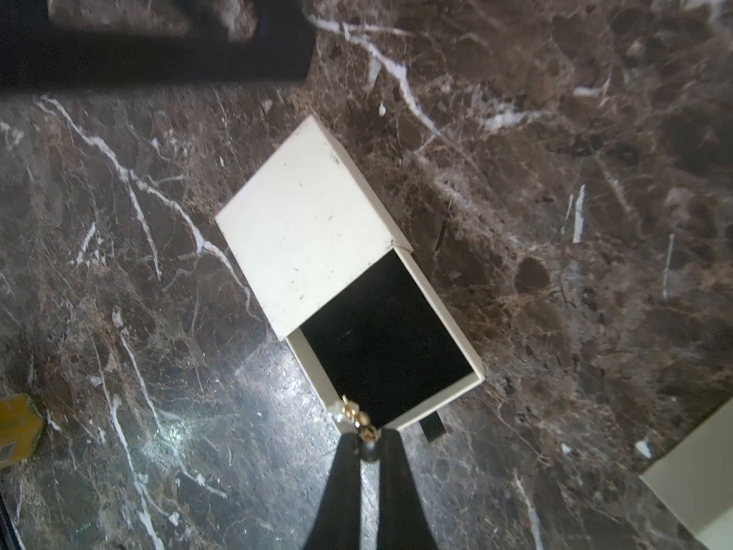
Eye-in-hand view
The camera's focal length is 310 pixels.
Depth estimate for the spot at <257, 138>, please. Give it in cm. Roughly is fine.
about 21 centimeters
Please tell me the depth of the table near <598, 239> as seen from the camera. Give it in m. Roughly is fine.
about 0.15 meters
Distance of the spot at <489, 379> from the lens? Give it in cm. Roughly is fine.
about 16 centimeters
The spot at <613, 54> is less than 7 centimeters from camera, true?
no
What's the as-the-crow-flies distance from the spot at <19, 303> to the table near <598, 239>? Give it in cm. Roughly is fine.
about 48 centimeters
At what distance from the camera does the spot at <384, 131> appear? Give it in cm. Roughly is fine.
about 18 centimeters
